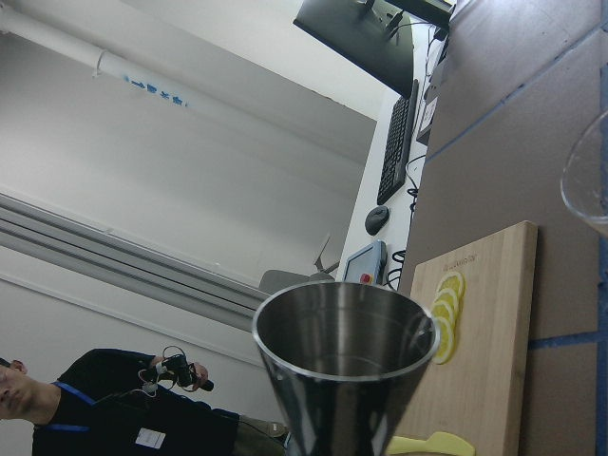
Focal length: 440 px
| the surface at (485, 351) camera distance (metres) | 0.487 |
| the surface at (496, 202) minus the surface at (484, 347) depth (metres) | 0.113 |
| straight-line distance the surface at (485, 351) to the surface at (151, 414) (metres) | 1.357 |
| the surface at (393, 442) camera depth (metres) | 0.575 |
| the surface at (401, 111) / the surface at (393, 442) distance (metres) | 1.131 |
